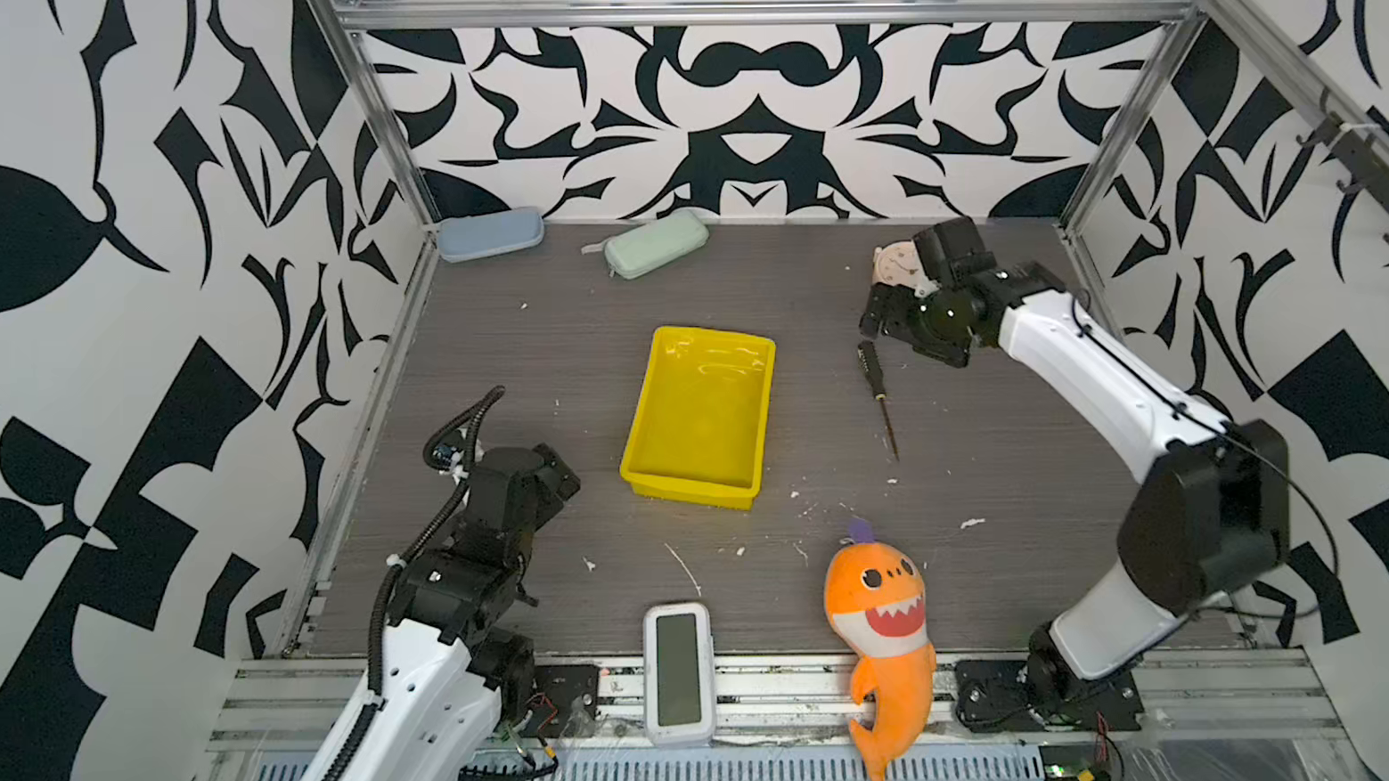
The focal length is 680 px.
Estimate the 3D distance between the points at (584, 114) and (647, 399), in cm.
49.1
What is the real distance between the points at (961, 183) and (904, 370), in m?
0.399
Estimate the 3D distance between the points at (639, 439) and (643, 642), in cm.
24.0
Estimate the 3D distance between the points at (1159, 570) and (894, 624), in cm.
32.6
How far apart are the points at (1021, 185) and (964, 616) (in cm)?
76.2
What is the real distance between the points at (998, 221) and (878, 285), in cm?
57.2
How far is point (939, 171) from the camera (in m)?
1.203
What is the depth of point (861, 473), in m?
0.928
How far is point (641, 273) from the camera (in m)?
1.159
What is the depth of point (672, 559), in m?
0.857
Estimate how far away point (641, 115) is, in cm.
110.8
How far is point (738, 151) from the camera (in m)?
1.169
